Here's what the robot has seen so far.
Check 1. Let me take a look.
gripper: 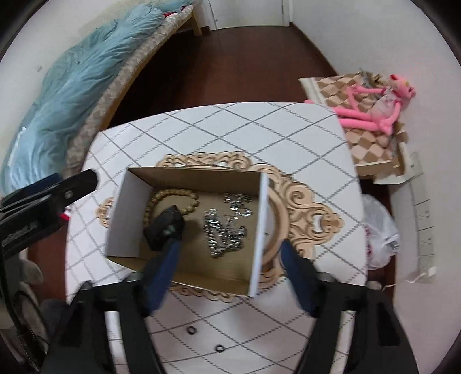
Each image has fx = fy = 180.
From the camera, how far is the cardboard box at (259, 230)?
15.6cm
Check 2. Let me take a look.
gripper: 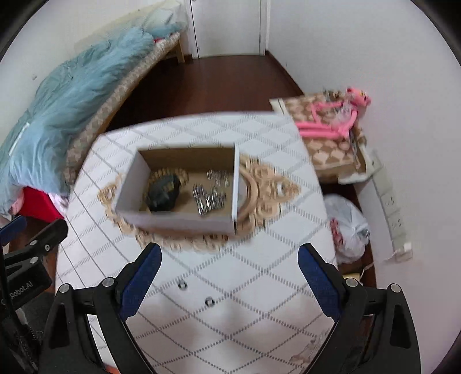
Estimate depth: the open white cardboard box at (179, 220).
22.3cm
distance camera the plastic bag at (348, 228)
53.1cm
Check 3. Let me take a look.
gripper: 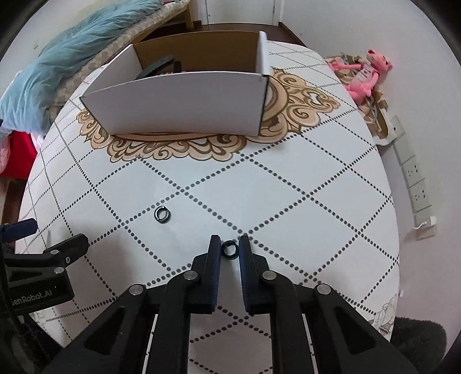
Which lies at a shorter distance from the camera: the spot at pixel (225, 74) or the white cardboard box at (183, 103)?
the spot at pixel (225, 74)
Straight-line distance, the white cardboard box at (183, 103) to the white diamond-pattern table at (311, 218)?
14.4cm
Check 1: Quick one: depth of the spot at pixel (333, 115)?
26.7cm
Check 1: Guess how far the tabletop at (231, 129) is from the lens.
28.6cm
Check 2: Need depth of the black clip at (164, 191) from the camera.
26.3cm
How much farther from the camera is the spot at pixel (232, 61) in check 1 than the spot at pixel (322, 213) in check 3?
94.7cm
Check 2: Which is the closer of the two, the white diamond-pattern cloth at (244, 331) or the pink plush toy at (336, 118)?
the white diamond-pattern cloth
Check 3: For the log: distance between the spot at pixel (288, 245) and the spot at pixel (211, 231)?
6.2cm
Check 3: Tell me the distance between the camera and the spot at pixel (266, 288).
6.7cm
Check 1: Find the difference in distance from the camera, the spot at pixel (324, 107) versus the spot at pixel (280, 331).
9.9cm
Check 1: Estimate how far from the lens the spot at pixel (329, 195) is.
22.5cm
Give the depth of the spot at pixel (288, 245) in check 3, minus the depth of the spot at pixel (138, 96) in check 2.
-124.0cm
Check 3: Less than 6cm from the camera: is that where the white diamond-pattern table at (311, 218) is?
no
